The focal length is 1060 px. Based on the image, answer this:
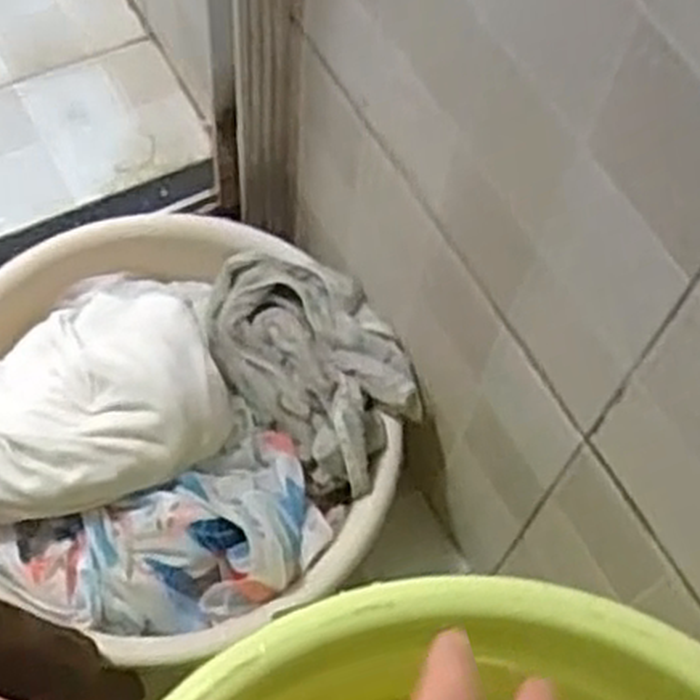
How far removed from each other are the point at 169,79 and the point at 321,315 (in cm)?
36.3

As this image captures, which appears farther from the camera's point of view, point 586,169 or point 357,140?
point 357,140

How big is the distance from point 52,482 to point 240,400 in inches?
5.38

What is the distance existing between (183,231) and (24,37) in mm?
344

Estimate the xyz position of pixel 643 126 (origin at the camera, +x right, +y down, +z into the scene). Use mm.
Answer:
(110, -84, 396)

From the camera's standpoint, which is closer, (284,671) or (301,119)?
(284,671)

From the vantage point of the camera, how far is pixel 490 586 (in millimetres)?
460

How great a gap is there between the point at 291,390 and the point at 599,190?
33.4 centimetres

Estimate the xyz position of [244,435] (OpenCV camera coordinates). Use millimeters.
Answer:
(-70, 57, 704)

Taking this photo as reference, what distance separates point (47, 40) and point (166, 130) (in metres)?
0.154

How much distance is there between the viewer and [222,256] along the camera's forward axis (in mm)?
791

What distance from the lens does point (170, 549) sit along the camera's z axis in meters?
0.660

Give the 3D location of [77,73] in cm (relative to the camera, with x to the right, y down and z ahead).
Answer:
(-24.9, -25.3, 96.9)

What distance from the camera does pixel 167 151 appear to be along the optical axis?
93.7cm

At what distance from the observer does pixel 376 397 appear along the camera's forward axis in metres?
0.710

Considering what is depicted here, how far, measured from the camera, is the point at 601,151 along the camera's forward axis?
423 mm

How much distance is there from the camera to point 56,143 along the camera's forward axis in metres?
0.924

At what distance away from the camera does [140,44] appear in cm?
99.0

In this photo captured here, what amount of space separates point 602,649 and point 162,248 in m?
0.458

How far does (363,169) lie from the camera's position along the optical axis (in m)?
0.744

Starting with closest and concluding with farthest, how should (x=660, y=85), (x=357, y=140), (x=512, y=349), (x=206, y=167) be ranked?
(x=660, y=85)
(x=512, y=349)
(x=357, y=140)
(x=206, y=167)

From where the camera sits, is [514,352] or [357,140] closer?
[514,352]

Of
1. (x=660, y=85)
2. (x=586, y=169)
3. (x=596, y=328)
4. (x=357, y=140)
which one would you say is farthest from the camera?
(x=357, y=140)
